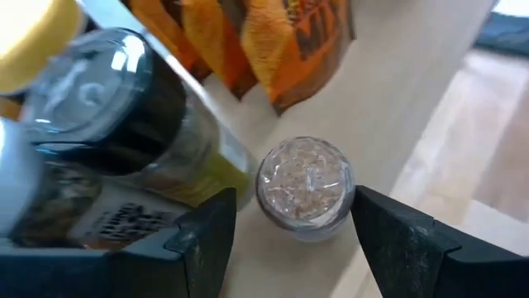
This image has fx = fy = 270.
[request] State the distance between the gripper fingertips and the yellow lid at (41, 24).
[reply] around 0.109 m
